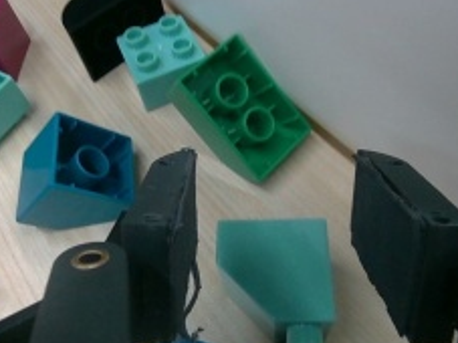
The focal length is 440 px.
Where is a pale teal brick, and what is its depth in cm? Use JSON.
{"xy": [158, 55], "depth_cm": 18.3}
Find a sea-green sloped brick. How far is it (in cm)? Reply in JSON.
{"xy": [277, 279], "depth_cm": 11.7}
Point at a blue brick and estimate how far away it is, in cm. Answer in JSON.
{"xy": [75, 172], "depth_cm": 15.4}
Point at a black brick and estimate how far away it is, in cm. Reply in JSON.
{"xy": [111, 9], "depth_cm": 19.1}
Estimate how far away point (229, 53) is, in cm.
16.6
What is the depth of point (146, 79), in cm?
18.0
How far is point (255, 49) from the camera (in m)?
0.17
